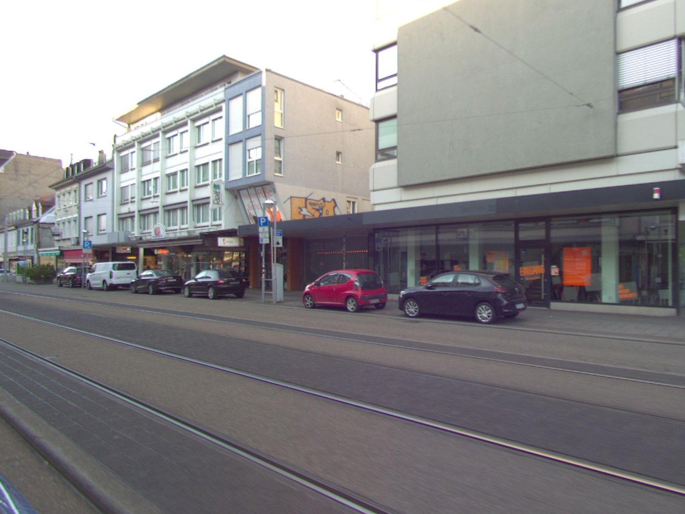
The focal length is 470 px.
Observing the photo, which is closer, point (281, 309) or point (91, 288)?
point (281, 309)

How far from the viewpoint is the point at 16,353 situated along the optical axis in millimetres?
7973

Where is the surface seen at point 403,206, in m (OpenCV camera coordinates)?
(2.70, -2.15, 20.22)

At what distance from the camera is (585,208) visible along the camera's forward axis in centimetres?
1373

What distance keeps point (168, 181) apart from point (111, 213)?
32.8ft

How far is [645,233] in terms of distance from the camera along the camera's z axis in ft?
91.2

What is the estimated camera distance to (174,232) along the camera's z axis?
35718 millimetres

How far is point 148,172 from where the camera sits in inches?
1534

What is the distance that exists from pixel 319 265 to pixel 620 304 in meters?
16.8

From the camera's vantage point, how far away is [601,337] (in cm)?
1026

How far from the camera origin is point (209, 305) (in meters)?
20.4

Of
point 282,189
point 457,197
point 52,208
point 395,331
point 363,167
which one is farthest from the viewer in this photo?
point 52,208

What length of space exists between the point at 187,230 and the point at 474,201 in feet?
76.0

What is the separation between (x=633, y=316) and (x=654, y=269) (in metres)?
18.2

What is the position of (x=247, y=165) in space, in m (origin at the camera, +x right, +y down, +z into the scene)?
(-5.68, -5.37, 28.58)

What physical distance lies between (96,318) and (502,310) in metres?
11.2

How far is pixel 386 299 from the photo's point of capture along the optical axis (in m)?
16.9

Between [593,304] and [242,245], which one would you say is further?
[242,245]

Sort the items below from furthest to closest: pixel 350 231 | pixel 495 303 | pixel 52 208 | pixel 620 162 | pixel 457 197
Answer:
pixel 52 208, pixel 350 231, pixel 457 197, pixel 620 162, pixel 495 303

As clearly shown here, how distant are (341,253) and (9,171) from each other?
7520 centimetres

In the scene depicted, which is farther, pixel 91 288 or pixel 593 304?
pixel 91 288

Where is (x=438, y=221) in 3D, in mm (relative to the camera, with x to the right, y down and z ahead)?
(3972, -1434, 18908)

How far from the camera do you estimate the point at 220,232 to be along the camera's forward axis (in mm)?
27329
